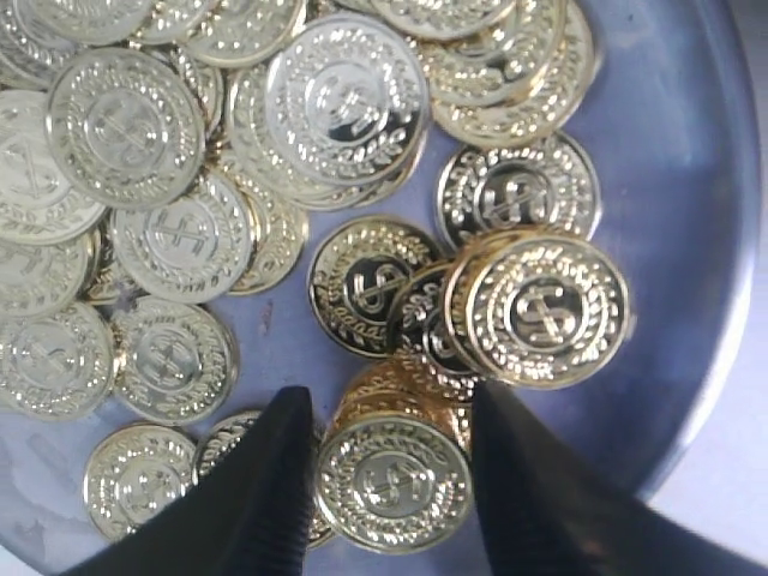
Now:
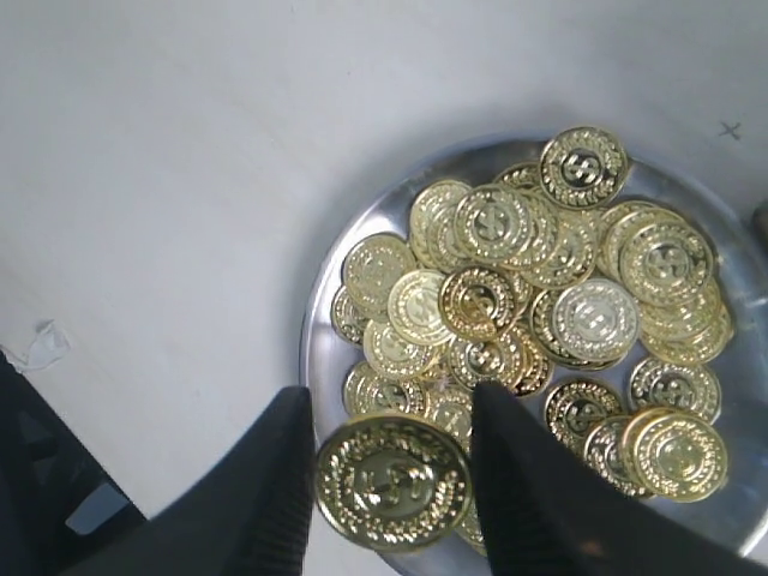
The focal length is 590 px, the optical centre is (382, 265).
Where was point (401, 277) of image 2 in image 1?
out of view
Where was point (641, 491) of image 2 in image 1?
[492, 384]
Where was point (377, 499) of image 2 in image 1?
moved
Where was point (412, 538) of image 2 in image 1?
moved
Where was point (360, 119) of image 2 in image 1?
out of view
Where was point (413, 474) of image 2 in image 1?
moved
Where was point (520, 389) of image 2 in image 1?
[258, 271]
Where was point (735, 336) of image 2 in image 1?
[604, 63]
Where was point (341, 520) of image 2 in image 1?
moved
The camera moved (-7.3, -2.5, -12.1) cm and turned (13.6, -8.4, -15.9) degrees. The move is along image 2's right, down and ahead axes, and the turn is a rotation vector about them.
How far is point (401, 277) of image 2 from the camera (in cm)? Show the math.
Match in image 1: out of view, so can't triangulate
Depth by eye ≈ 27.4 cm
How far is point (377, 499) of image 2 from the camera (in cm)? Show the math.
Match in image 1: it moved, so can't triangulate
Depth by eye ≈ 11.3 cm
